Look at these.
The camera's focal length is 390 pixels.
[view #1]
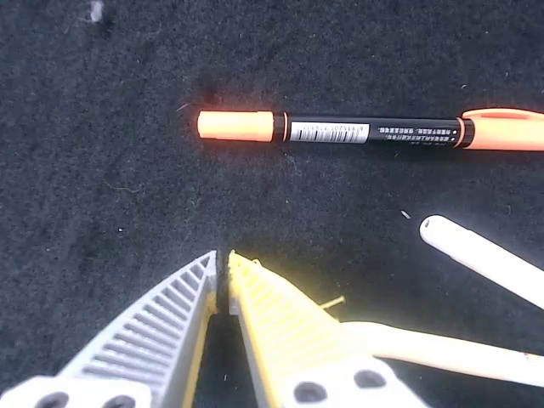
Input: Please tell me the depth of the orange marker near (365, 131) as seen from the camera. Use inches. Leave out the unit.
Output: 5.9
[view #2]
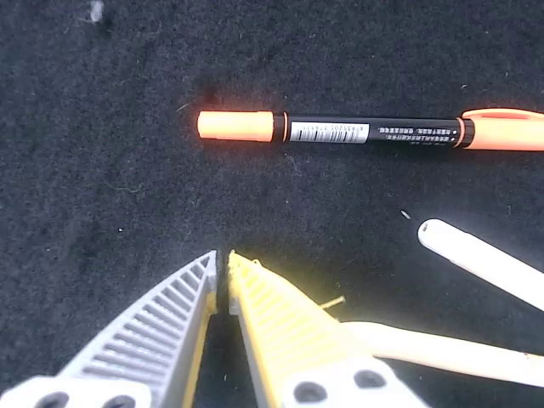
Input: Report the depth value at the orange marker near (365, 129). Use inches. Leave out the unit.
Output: 6.0
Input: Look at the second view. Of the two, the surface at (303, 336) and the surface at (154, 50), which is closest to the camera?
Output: surface at (303, 336)
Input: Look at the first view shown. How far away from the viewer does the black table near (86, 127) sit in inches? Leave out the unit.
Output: 6.2
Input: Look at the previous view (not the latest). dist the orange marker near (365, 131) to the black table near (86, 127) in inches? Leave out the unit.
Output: 4.4
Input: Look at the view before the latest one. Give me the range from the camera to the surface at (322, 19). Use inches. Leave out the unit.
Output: 6.4
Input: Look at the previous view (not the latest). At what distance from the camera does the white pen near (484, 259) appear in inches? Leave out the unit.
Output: 5.7
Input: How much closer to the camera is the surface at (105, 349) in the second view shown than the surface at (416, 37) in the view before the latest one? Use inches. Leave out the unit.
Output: 3.0
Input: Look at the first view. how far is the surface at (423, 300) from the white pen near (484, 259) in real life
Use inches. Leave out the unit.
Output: 1.1
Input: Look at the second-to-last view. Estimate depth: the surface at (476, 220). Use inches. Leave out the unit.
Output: 6.1
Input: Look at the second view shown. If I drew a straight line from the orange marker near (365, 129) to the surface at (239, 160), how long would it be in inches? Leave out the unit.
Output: 2.0
